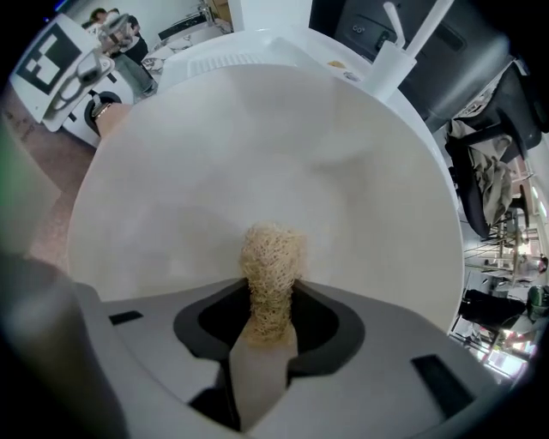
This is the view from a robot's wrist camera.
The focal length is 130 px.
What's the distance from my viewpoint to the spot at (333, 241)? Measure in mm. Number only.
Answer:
142
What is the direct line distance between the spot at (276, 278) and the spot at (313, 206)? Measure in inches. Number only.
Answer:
3.8
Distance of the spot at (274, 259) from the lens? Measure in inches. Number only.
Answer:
3.6
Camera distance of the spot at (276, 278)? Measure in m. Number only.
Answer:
0.086
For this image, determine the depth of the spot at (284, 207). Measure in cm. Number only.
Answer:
14.8
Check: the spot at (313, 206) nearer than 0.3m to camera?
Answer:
yes
